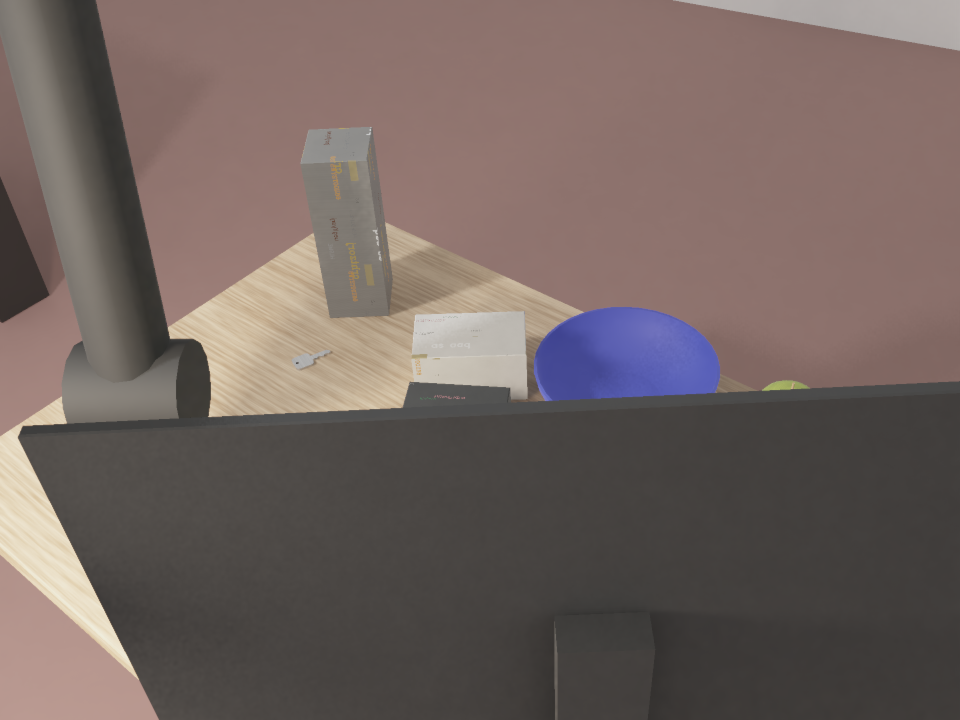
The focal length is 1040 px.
Prompt: how far away is the key seen at column 307, row 360 from the camera in this shot
Give it in centimeters. Number only.
Response: 120.2

Prompt: how far away is the bowl seen at column 624, row 356 from the camera in this shot
Give it in centimeters. Number only.
Response: 117.0

Prompt: how far away is the box seen at column 348, row 220 from the camera in this shot
Give it in centimeters. Number only.
Response: 116.7

Prompt: how far away is the surface at column 883, row 719 from the camera in this shot
Give it in centimeters. Number only.
Response: 68.9

